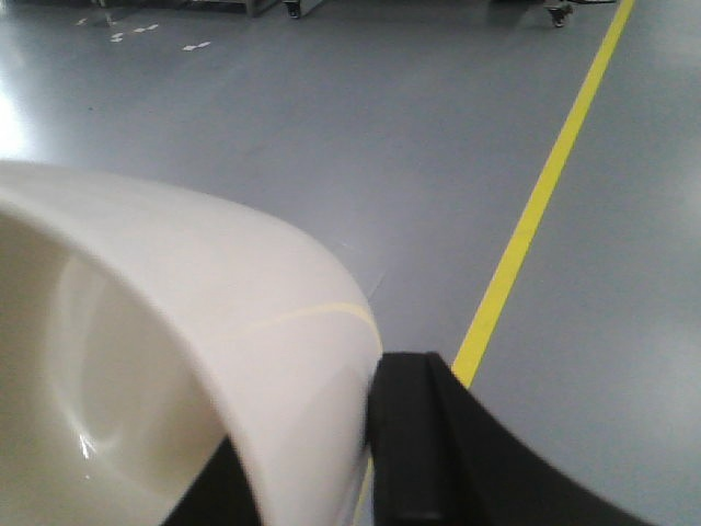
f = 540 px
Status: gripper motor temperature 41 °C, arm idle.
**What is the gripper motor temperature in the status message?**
41 °C

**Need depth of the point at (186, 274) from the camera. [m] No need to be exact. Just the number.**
0.1

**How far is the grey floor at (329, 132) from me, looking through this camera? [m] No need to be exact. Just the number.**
2.1

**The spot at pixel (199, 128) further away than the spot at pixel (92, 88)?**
No.

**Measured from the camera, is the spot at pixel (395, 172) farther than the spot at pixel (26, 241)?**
Yes.

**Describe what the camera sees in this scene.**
A smooth, shiny white object with a hollow opening fills the lower left, with a black gripper part beside it. Behind them is a grey floor with a yellow line running across it. Wheels and the lower parts of some equipment show along the top edge.

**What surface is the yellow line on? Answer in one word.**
Floor

